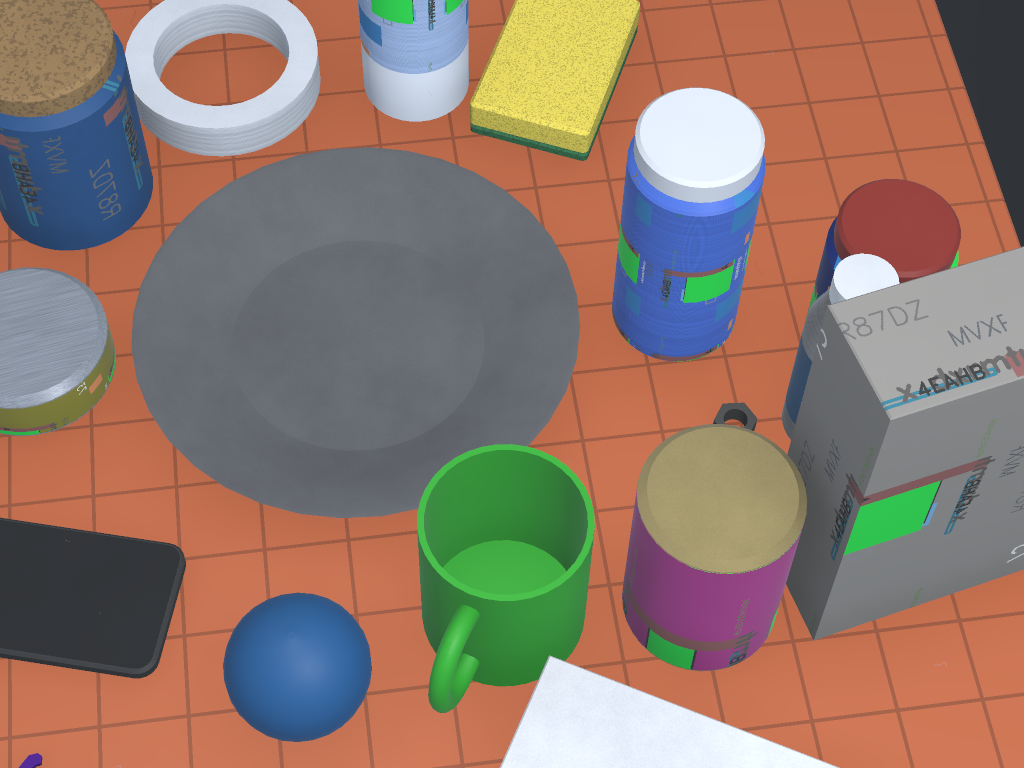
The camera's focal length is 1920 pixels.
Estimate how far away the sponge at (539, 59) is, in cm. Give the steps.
True size ~ 7.2 cm
Edges: (496, 43), (614, 89)
Size in pixels = sqrt((614 - 496)**2 + (89 - 43)**2) = 127 px
Distance = focal length * true size / size in pixels = 1920 * 7.2 / 127 = 108.9 cm
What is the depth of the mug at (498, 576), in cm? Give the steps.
True size ~ 7.6 cm
Edges: (420, 581), (589, 571)
Size in pixels = sqrt((589 - 420)**2 + (581 - 571)**2) = 169 px
Distance = focal length * true size / size in pixels = 1920 * 7.6 / 169 = 86.3 cm
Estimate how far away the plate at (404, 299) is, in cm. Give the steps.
True size ~ 22.7 cm
Edges: (165, 435), (539, 223)
Size in pixels = sqrt((539 - 165)**2 + (435 - 223)**2) = 430 px
Distance = focal length * true size / size in pixels = 1920 * 22.7 / 430 = 101.4 cm
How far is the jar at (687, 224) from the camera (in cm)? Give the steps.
True size ~ 6.3 cm
Edges: (621, 217), (752, 231)
Size in pixels = sqrt((752 - 621)**2 + (231 - 217)**2) = 132 px
Distance = focal length * true size / size in pixels = 1920 * 6.3 / 132 = 91.6 cm
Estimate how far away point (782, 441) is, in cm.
97.3
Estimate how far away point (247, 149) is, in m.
1.07
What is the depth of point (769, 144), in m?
1.08
